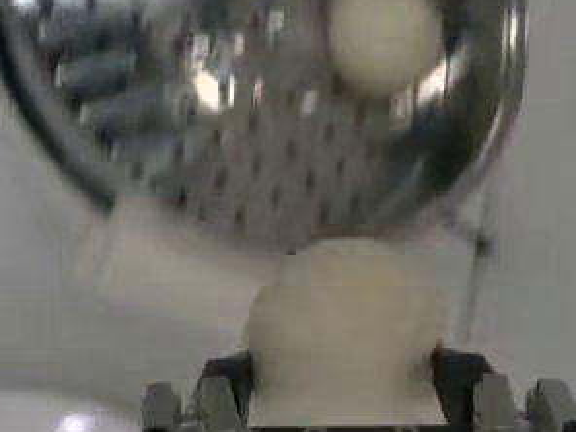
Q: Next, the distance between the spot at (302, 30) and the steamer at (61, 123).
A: 6.2 in.
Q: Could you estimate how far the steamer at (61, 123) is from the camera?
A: 12.5 in.
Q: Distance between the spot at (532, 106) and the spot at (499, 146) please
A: 11.9 in.
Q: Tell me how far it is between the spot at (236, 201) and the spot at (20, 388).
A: 8.5 in.
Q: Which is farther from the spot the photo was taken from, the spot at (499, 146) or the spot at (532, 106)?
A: The spot at (532, 106).
